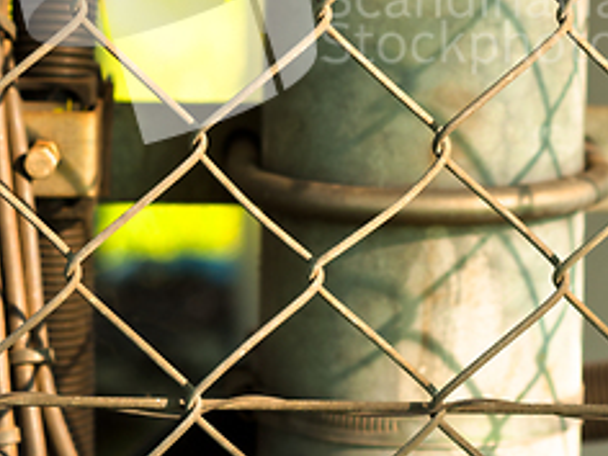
the metal bracket @ (65,150) width: 4.0 cm
depth reading for the metal bracket @ (65,150): 72.4 cm
estimated 3D distance, the metal bracket @ (65,150) to the metal clamp band @ (423,204): 15.7 cm
